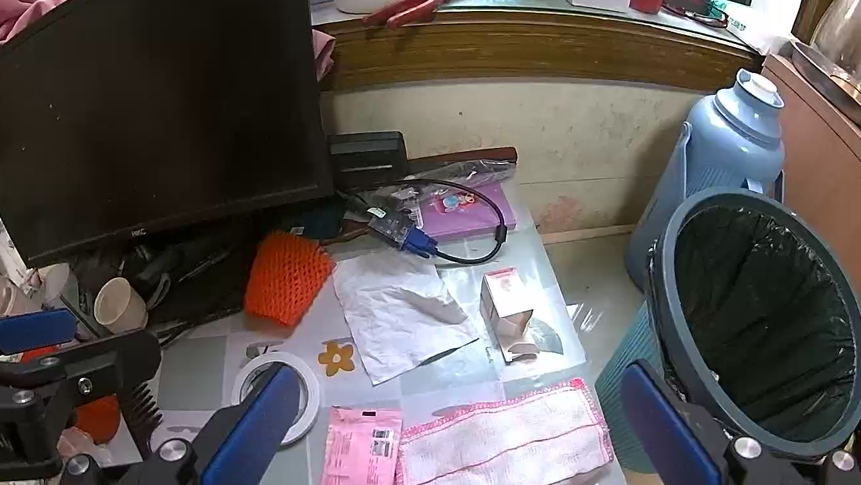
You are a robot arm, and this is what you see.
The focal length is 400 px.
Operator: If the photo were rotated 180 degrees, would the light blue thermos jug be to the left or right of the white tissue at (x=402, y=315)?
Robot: Left
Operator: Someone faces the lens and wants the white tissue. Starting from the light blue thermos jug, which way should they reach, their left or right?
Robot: Right
